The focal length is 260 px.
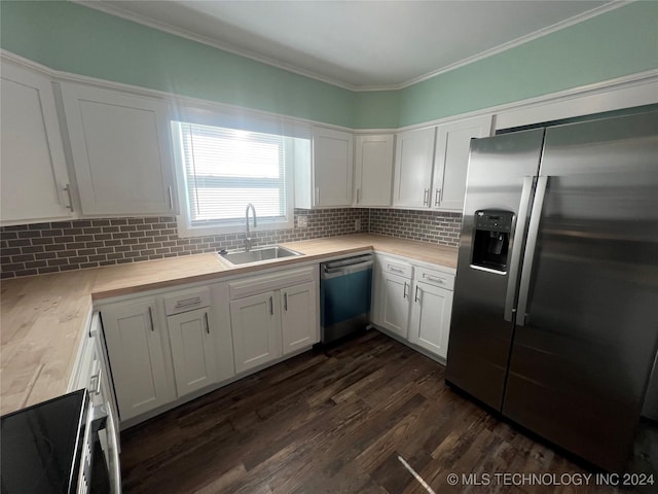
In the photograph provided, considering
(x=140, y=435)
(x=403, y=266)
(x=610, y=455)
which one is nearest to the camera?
(x=610, y=455)

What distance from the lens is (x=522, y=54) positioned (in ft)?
6.25

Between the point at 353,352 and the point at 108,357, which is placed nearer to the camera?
the point at 108,357

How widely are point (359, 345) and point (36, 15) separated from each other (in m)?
3.16

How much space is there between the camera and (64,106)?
1.45 metres

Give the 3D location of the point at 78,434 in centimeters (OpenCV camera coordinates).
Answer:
(-58, 44, 62)

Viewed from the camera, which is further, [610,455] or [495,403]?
[495,403]

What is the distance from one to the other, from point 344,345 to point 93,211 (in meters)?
2.24

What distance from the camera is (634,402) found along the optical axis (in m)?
1.28

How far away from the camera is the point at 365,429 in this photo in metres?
1.71

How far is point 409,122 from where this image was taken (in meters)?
2.69

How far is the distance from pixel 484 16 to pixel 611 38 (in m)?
0.73

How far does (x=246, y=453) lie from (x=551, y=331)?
1.88 metres

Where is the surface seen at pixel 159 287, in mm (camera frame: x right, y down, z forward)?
(-1036, 249, 1617)

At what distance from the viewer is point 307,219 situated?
2.93m

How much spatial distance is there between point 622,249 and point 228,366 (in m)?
2.43

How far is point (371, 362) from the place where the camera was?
7.75ft

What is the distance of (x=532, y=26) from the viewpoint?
1.74m

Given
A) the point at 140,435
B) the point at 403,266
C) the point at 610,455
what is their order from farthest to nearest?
1. the point at 403,266
2. the point at 140,435
3. the point at 610,455

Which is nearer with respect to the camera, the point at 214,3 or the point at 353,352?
the point at 214,3

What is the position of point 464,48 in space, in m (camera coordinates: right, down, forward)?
(1.04, -1.53, 2.04)

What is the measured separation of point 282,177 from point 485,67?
1.98 metres

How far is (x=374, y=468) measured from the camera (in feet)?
4.83
